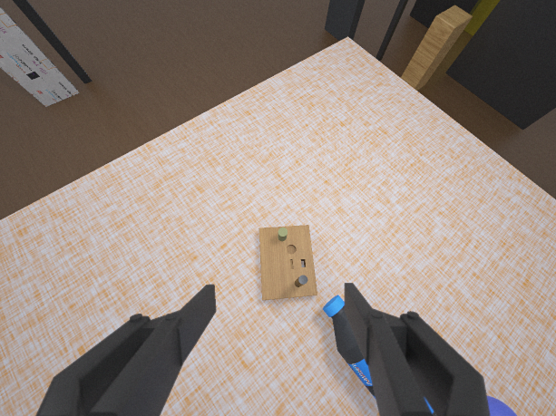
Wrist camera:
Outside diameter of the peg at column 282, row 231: 1.4 centimeters
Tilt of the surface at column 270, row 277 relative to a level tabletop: 0 deg
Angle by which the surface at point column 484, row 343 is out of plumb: 90 deg
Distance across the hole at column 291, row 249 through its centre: 1.5 centimeters
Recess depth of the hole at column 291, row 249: 0.7 centimeters
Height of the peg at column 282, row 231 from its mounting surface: 2.9 centimeters
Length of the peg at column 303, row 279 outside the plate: 6.0 centimeters
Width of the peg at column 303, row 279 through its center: 1.1 centimeters
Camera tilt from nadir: 23 deg
